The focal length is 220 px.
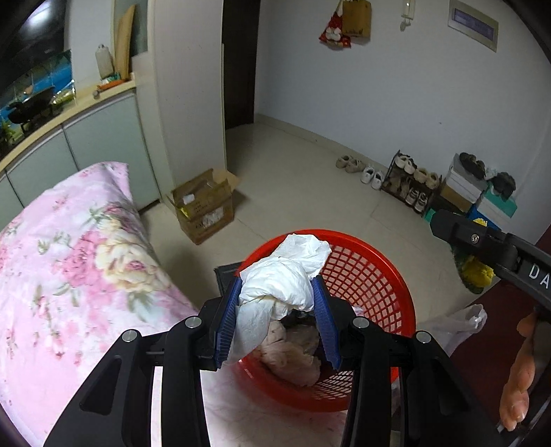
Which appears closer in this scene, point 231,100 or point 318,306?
point 318,306

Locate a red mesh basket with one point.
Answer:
(373, 277)

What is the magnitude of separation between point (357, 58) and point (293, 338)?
182.0 cm

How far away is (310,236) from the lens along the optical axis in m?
0.14

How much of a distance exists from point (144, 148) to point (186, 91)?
432mm

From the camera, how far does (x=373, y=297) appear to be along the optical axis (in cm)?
26.3

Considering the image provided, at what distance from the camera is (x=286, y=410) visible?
0.13 m

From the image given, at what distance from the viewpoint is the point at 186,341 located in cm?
6.2

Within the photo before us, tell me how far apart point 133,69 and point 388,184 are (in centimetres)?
174.9

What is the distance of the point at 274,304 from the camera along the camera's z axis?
0.10 meters

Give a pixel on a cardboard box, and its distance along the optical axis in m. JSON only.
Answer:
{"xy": [205, 210], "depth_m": 0.961}

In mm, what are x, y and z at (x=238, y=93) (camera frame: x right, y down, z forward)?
(-367, -1303, 1867)

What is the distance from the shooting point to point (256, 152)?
171.6 cm

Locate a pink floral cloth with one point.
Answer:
(64,263)

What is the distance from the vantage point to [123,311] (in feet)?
0.50

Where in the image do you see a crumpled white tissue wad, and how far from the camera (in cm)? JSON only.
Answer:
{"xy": [282, 277], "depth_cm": 10.7}

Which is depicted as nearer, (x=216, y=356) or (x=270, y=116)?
(x=216, y=356)

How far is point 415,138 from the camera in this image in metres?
1.31

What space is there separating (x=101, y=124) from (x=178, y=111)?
0.40m

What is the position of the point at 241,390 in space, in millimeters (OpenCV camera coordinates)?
(-27, 135, 135)

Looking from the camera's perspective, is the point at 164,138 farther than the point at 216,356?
Yes
